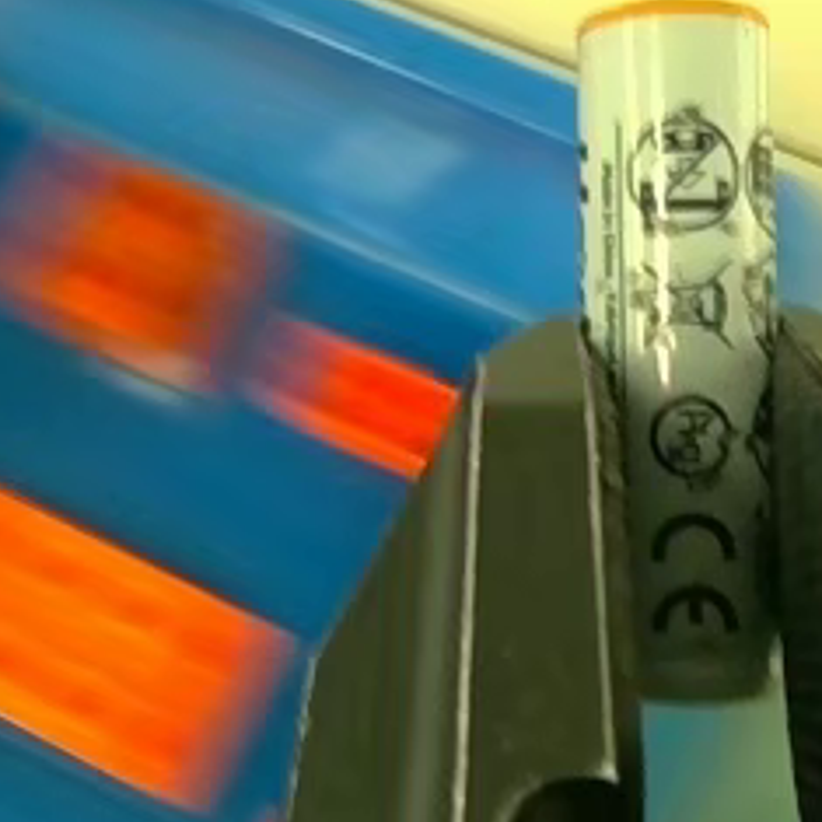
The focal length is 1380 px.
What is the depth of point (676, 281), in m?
0.090
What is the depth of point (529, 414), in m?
0.080
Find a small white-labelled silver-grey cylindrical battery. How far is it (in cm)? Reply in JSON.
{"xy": [680, 169], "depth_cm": 9.2}
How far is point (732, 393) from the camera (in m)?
0.089
